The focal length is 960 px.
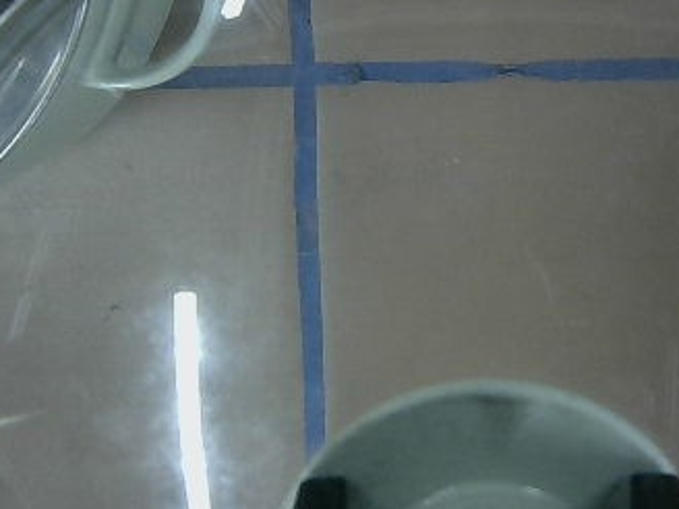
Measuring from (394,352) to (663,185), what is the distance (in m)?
0.151

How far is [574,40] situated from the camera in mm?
417

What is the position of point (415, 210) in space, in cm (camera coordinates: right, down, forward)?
(3.5, -2.1, 44.6)

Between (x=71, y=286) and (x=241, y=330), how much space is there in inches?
3.20

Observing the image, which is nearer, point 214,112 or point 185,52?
point 185,52

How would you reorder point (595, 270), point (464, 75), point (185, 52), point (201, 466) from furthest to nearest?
point (201, 466) > point (595, 270) > point (464, 75) > point (185, 52)

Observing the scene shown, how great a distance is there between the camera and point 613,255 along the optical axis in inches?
17.70

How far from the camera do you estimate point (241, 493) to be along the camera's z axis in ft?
1.626

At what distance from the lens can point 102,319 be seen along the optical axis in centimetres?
46.9

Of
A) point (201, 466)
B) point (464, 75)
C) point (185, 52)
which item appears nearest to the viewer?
point (185, 52)

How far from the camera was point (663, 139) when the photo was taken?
430 mm

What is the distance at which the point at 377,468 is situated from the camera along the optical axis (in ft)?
0.462

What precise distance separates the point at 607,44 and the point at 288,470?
260mm

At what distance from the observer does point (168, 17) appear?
1.233ft

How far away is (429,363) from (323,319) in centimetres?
5.6

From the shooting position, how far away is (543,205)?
443 mm

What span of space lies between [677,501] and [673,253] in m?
0.326

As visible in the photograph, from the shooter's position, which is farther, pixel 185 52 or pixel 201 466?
pixel 201 466

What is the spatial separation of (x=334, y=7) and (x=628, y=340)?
21.3 cm

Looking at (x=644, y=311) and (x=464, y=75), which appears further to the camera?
(x=644, y=311)

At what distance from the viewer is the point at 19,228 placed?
1.494ft

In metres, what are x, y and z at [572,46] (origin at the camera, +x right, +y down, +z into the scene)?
(0.104, -0.093, 0.417)

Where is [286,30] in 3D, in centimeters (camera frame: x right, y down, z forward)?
(-2.3, -9.9, 42.0)
